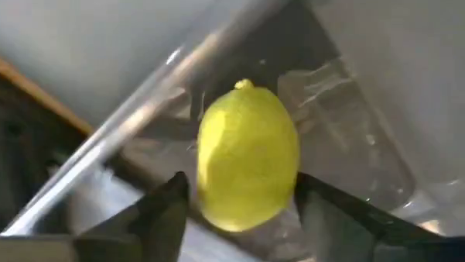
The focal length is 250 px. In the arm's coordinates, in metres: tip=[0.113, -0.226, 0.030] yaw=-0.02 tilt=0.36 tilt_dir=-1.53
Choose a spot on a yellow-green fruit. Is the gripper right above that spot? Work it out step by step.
Yellow-green fruit: at (246, 155)
Where the gripper would land: (242, 182)
Offset right in the picture ≈ 0.000 m
Offset up in the picture ≈ 0.023 m
Picture right, in the arm's axes = (cos(yaw), sin(yaw)) = (cos(-0.02), sin(-0.02)) = (1.000, -0.020)
Picture up, in the arm's axes = (-sin(yaw), cos(yaw)) = (0.020, 1.000)
Move = offset right × picture right + offset up × picture up = 0.000 × (1.000, -0.020) + 0.023 × (0.020, 1.000) = (0.000, 0.023) m
New position = tip + move = (0.113, -0.226) + (0.000, 0.023) = (0.113, -0.203) m
Distance to move = √(0.000² + 0.023²) = 0.023 m
Lined up (within 0.02 m)? 0.023 ≥ 0.02, so no
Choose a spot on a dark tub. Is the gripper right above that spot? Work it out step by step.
Dark tub: at (357, 144)
Where the gripper would land: (242, 182)
Offset right in the picture ≈ 0.075 m
Offset up in the picture ≈ -0.017 m (measured parallel to the ground, though from here the point appears above the landing spot)
Picture right, in the arm's axes = (cos(yaw), sin(yaw)) = (cos(-0.02), sin(-0.02)) = (1.000, -0.020)
Picture up, in the arm's axes = (-sin(yaw), cos(yaw)) = (0.020, 1.000)
Move = offset right × picture right + offset up × picture up = 0.075 × (1.000, -0.020) + (-0.017) × (0.020, 1.000) = (0.075, -0.019) m
New position = tip + move = (0.113, -0.226) + (0.075, -0.019) = (0.188, -0.245) m
Distance to move = √(0.075² + (-0.019)²) = 0.077 m
Lined up (within 0.02 m)? 0.077 ≥ 0.02, so no
